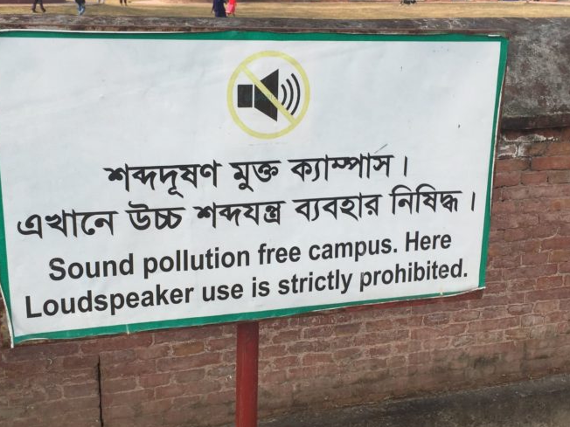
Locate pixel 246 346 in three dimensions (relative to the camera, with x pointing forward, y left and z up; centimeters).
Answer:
(189, 10, -36)

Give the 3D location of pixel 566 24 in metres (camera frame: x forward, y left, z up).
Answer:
(3.38, -1.32, 0.89)

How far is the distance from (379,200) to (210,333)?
1.36 meters

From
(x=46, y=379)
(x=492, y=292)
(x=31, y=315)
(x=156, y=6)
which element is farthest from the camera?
(x=156, y=6)

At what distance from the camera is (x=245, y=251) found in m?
1.76

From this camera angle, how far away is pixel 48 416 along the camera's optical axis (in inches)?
111

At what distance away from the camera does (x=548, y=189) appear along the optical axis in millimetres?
3293

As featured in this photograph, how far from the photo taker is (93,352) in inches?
111

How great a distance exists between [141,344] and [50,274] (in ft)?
4.33

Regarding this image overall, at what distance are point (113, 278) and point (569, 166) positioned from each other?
7.82ft

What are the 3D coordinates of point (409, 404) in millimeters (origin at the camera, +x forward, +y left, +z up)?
(3367, -589, -907)

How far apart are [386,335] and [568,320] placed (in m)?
0.98

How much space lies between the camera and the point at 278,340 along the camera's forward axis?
123 inches

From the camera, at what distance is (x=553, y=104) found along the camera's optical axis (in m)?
3.14

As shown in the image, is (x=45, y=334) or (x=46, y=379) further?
(x=46, y=379)

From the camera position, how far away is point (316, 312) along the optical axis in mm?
1884

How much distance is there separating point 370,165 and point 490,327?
1.90 m

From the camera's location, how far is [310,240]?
1.82 meters

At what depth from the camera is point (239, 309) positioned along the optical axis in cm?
179

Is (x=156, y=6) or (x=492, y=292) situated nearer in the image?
(x=492, y=292)

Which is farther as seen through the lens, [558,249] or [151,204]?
[558,249]

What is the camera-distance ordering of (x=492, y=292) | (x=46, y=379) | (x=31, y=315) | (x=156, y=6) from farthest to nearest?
(x=156, y=6) → (x=492, y=292) → (x=46, y=379) → (x=31, y=315)

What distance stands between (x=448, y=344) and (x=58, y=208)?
2.31 m
